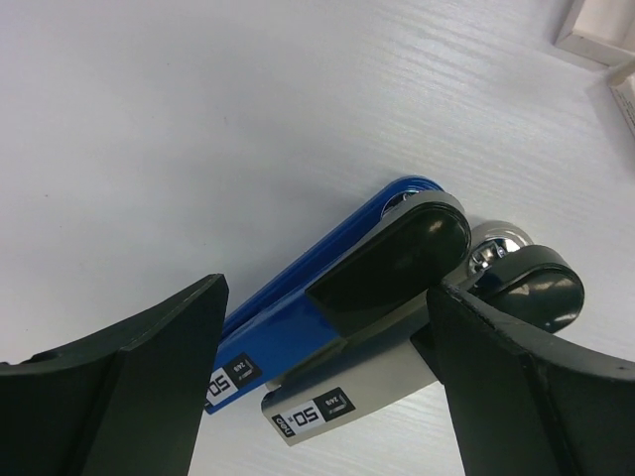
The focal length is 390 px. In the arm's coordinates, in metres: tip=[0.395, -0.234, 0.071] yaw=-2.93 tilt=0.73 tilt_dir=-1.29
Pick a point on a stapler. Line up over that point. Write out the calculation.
Stapler: pixel (337, 288)
Going straight down, the gripper lands at: (324, 288)
Gap right in the image ≈ 0.005 m
Gap up in the image ≈ 0.000 m
Image right, in the arm's axes = (cos(yaw), sin(yaw)) = (cos(-2.93), sin(-2.93)) = (-0.978, -0.210)
Image up, in the arm's axes = (-sin(yaw), cos(yaw)) = (0.210, -0.978)
Move = gap right × image right + gap up × image up = 0.005 × (-0.978, -0.210) + 0.000 × (0.210, -0.978) = (-0.005, -0.001) m
Target = tip + move = (0.395, -0.234) + (-0.005, -0.001) = (0.390, -0.235) m
Distance to move = √((-0.005)² + (-0.001)²) = 0.005 m
Lined up before moving (within 0.02 m)? 0.005 < 0.02, so yes
